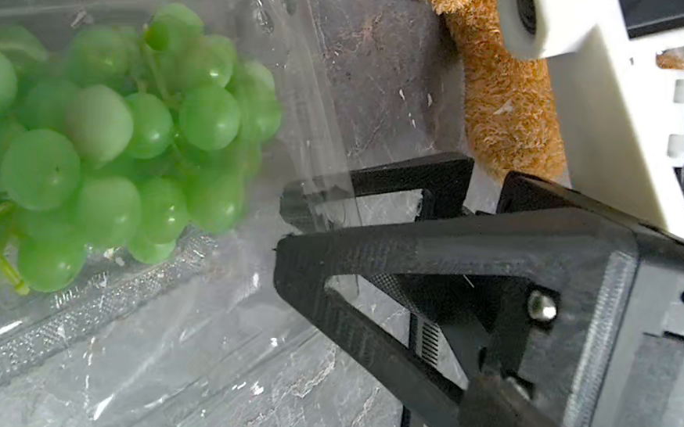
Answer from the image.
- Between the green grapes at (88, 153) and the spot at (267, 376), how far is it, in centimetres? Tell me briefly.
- Approximately 17.4 cm.
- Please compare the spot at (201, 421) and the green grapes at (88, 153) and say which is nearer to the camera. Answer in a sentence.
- Pretty sure it's the green grapes at (88, 153).
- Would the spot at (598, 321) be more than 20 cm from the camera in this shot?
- No
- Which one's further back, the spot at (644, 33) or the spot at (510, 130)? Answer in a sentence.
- The spot at (510, 130) is further.
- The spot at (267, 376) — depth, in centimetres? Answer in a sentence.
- The depth is 26.7 cm.
